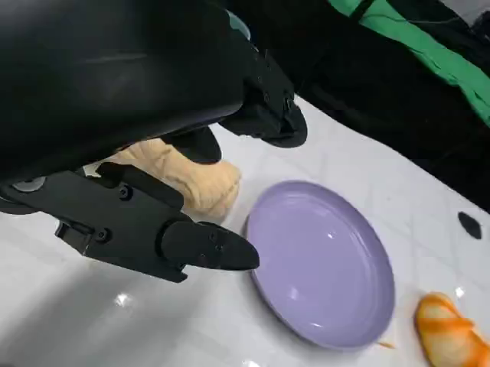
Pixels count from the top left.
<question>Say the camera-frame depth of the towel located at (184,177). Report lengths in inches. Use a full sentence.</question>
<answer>In this image, the depth of the towel located at (184,177) is roughly 11.3 inches.</answer>
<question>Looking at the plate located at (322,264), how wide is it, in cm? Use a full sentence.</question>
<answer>From the image, the width of the plate located at (322,264) is estimated at 19.1 centimeters.</answer>
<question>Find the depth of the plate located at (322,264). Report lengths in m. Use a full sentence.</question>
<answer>From the viewpoint of this photo, the plate located at (322,264) is 0.349 meters away.</answer>
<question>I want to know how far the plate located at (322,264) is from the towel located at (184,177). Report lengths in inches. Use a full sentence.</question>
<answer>The Euclidean distance from the plate located at (322,264) to the towel located at (184,177) measures 7.4 inches.</answer>
